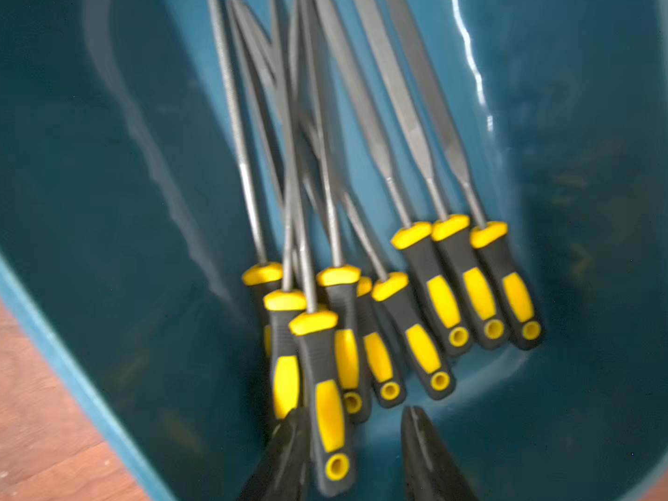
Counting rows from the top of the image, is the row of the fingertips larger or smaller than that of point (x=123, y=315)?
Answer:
larger
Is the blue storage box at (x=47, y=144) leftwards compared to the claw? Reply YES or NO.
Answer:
YES
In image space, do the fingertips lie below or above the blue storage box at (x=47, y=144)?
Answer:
below
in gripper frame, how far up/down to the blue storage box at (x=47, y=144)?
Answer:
up 3.0 inches
